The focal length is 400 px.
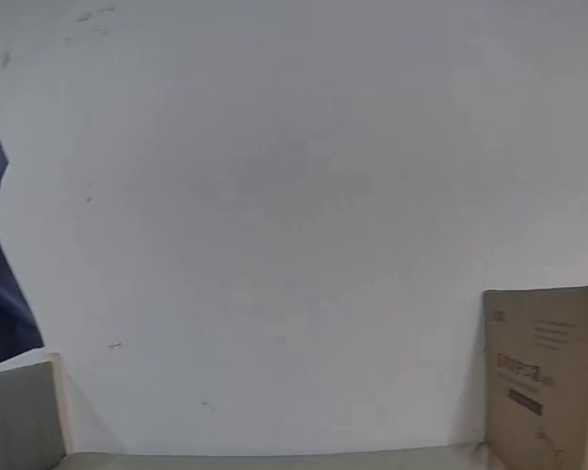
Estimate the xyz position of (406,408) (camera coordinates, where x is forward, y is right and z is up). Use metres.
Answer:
(1.162, 0.368, -0.540)

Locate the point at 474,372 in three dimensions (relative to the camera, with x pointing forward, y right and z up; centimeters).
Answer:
(116.4, 59.3, -41.8)

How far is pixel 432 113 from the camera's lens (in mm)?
1303

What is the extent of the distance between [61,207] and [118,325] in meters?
0.526

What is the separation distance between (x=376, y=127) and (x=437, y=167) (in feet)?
0.776

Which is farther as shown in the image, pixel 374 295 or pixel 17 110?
pixel 17 110

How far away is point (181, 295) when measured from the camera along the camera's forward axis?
1.296 meters

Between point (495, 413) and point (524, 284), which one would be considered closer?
point (495, 413)

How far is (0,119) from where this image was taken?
1.509 m

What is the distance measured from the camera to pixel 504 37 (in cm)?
132.4

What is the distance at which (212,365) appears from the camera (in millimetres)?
1244

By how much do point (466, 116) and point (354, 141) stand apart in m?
0.405

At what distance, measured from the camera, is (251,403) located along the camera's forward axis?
3.966ft

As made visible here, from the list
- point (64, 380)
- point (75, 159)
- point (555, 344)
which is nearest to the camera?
point (555, 344)

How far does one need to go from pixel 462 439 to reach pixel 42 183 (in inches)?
71.82

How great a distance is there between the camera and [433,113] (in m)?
1.302

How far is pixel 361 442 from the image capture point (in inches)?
45.37

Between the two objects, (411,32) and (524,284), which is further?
(411,32)

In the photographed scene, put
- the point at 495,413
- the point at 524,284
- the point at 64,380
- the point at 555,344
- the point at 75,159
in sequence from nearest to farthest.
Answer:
the point at 555,344 → the point at 495,413 → the point at 524,284 → the point at 64,380 → the point at 75,159

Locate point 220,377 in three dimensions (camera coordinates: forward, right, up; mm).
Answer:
(1235, -242, -457)

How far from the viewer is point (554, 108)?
126.2cm

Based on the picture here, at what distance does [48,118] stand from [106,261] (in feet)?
2.354
